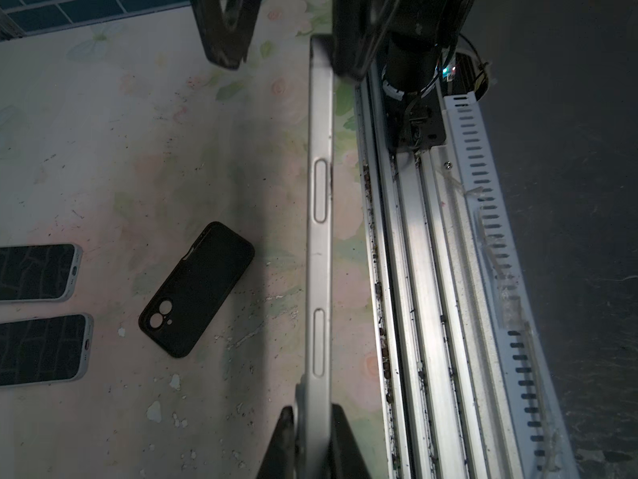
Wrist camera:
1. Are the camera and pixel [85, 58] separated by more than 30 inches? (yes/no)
No
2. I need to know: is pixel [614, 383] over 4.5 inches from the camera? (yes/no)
Yes
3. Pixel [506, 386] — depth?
10.1 inches.
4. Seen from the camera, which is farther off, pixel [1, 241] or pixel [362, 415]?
Pixel [1, 241] is further.
